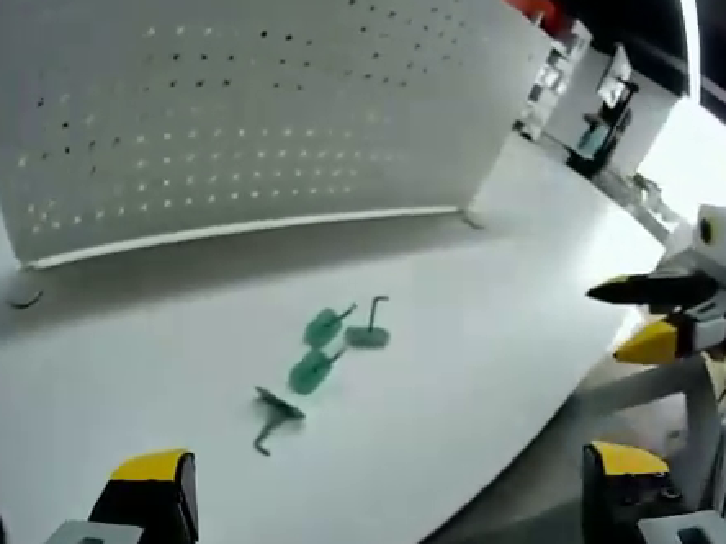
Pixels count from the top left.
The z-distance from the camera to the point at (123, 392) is 8.5 inches.
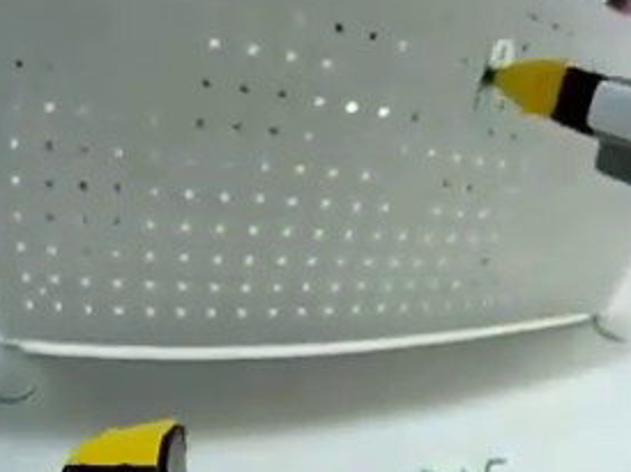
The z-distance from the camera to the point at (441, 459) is 14.2 inches.
